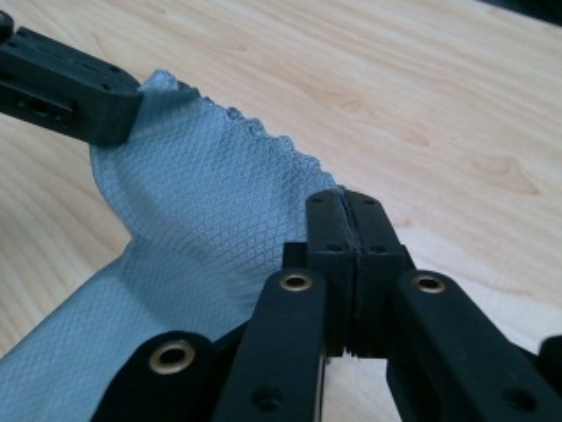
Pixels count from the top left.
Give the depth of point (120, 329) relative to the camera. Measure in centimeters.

18.3 cm

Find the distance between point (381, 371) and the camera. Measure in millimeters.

161 mm

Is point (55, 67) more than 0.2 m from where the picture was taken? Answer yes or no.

no

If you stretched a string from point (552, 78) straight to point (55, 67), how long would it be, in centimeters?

29.8 cm

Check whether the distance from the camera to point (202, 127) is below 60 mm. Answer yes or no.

no

